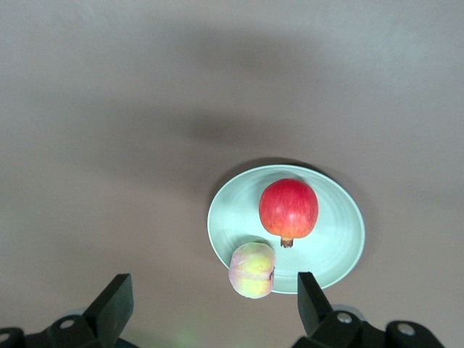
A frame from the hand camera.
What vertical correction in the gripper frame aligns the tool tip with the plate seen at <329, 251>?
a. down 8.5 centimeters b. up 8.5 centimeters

a. down 8.5 centimeters

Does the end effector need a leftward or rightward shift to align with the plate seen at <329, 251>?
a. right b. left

a. right

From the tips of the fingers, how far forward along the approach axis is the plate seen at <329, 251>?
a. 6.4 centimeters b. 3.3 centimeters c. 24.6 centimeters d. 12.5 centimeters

c. 24.6 centimeters

